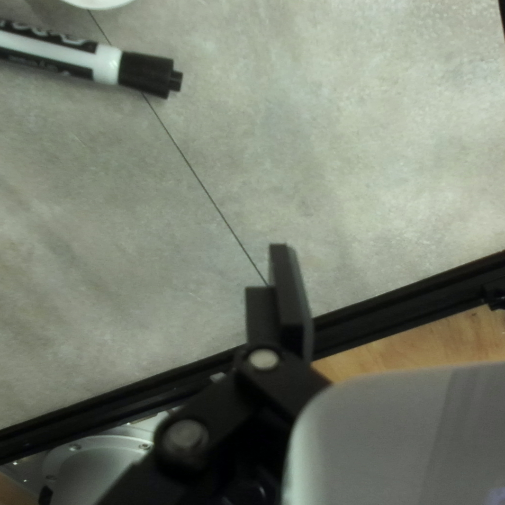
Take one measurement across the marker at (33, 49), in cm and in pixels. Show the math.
True span ≈ 1.5 cm
Opposite edges: (30, 66), (39, 29)
Span in the image = √((39 - 30)² + (66 - 29)²) = 38 px
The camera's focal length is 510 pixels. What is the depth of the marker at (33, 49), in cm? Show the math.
Depth = focal length · true span / span in the image = 510 · 1.5 / 38 = 20.1 cm
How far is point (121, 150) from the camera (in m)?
0.253
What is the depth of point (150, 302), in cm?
31.4
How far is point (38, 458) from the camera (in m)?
0.421
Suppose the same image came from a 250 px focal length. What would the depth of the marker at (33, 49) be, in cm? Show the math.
Depth = focal length · true span / span in the image = 250 · 1.5 / 38 = 9.9 cm
